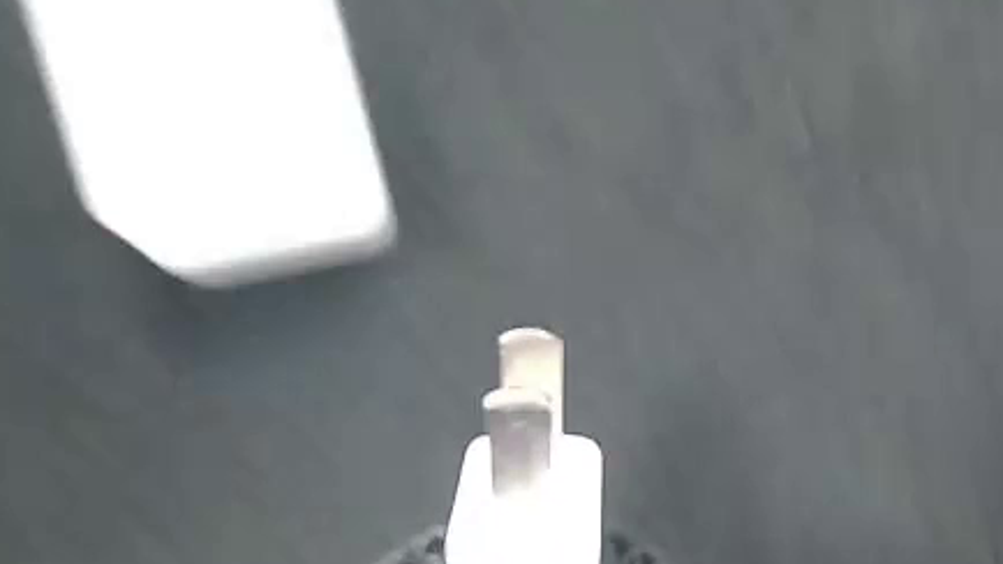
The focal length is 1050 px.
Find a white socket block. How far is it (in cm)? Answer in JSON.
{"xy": [188, 65], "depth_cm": 13.8}
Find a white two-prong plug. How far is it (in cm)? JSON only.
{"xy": [525, 537], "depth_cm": 11.4}
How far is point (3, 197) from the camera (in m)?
0.138
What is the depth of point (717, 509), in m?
0.159
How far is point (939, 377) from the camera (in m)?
0.160
